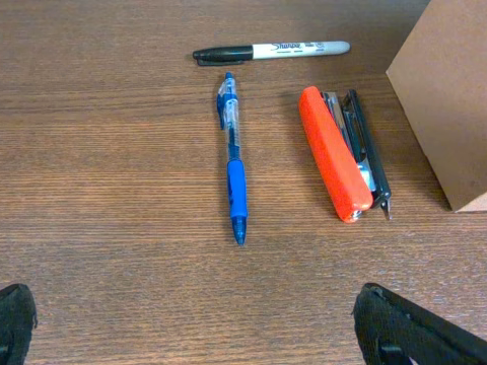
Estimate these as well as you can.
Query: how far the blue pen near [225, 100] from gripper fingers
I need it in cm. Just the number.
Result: 19
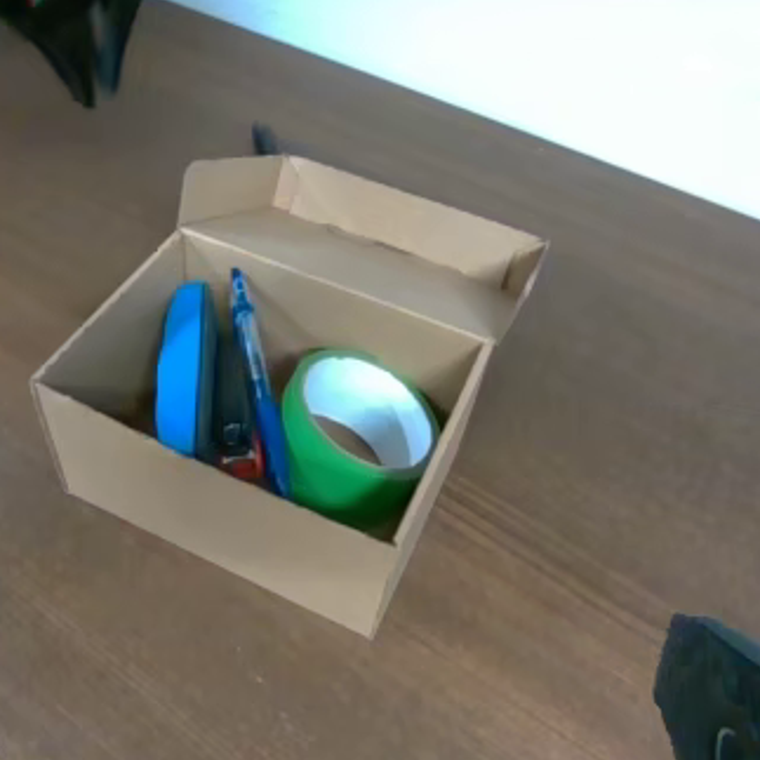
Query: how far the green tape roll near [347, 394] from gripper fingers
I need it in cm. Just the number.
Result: 35
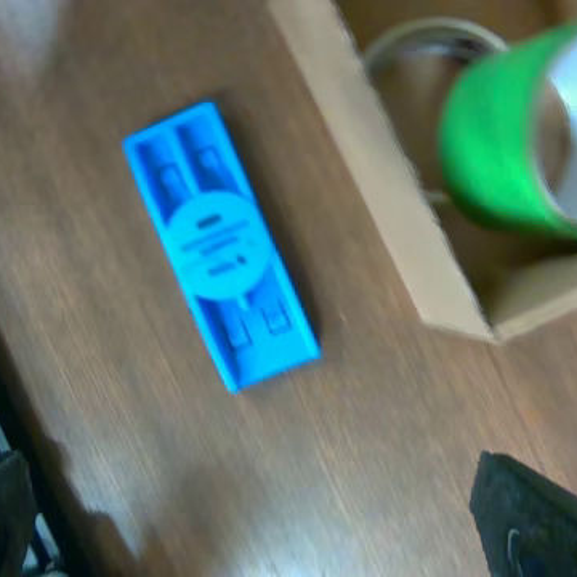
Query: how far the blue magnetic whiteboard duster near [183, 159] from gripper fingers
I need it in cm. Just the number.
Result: 21
